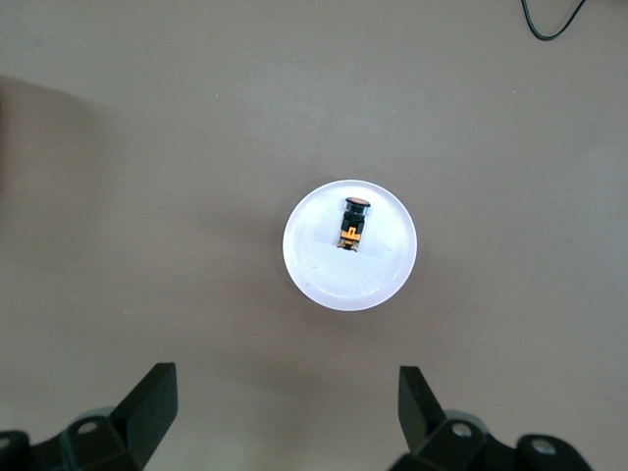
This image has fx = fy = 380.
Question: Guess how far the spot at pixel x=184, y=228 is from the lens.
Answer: Around 0.547 metres.

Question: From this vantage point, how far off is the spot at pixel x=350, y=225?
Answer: 0.504 metres, roughly.

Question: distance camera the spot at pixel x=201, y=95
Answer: Roughly 0.515 metres from the viewpoint.

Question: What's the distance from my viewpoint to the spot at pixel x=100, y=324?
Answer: The spot at pixel x=100, y=324 sits about 0.576 metres away.

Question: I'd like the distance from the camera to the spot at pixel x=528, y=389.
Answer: I'd estimate 0.571 metres.

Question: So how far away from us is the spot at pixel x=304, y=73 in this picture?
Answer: It's roughly 0.506 metres from the lens.

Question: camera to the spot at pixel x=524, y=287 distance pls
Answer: I'd estimate 0.545 metres.

